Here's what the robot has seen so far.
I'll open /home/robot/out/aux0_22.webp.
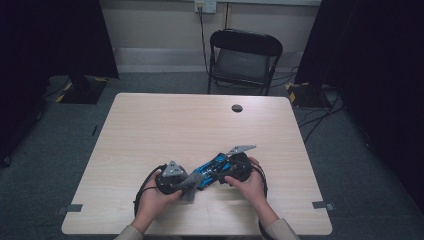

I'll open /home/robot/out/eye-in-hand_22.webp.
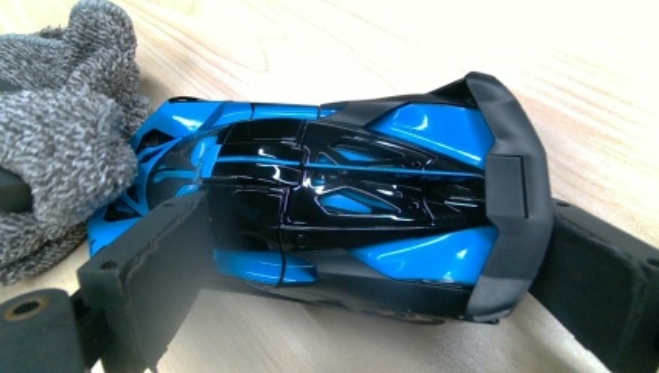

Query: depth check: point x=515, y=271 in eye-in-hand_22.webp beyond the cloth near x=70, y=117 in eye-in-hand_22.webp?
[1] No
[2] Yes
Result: 1
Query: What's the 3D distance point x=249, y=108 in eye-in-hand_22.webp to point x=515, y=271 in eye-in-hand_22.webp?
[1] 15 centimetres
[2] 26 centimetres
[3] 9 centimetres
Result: 3
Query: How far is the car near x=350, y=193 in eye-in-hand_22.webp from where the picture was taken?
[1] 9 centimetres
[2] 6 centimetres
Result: 1
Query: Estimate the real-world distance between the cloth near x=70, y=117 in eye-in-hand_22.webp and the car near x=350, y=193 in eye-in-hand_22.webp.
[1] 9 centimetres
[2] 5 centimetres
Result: 1
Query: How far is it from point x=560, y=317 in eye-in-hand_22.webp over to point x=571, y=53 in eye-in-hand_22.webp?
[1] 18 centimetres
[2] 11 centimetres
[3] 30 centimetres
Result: 2
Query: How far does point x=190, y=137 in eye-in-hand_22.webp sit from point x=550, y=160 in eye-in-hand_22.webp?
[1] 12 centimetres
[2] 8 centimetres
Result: 1
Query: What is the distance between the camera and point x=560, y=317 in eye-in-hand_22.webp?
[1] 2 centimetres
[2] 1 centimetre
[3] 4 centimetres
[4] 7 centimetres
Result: 4
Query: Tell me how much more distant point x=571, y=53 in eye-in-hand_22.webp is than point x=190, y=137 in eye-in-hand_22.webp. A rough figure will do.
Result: 3 centimetres
